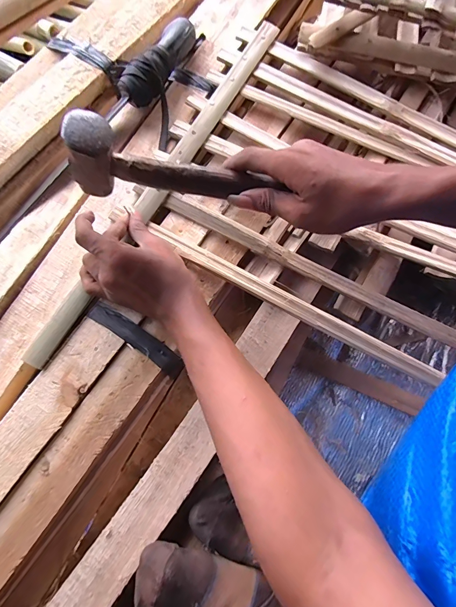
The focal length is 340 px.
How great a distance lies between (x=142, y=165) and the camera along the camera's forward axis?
28.0 cm

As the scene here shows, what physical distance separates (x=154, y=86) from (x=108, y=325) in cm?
28.6

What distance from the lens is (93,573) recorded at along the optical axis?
328 mm

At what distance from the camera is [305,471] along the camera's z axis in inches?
8.70

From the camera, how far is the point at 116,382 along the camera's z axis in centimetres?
35.7

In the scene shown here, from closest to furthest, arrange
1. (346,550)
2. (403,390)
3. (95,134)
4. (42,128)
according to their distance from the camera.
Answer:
1. (346,550)
2. (95,134)
3. (42,128)
4. (403,390)

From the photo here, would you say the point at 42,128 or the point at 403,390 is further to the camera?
the point at 403,390

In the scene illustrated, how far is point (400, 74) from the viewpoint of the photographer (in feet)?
1.42

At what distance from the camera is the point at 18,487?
32.5 cm

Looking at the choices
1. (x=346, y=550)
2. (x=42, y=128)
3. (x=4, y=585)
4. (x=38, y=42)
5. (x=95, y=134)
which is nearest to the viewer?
(x=346, y=550)

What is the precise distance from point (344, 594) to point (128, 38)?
60.6 centimetres

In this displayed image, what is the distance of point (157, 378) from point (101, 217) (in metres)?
0.20

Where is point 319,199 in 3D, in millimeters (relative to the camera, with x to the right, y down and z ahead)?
(69, -79, 259)

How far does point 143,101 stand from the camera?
40.8 cm

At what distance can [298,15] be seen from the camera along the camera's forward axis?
0.52 m

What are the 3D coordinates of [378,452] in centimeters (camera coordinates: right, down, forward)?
(20.0, 19.8, 45.3)

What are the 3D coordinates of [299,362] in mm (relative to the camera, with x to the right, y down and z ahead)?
(104, 86, 495)

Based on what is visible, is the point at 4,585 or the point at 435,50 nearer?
the point at 4,585

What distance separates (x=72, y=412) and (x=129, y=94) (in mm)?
363

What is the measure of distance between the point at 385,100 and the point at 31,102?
1.417ft

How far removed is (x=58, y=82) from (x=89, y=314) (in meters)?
0.30

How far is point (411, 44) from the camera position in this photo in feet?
1.37

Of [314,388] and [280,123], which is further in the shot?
[314,388]
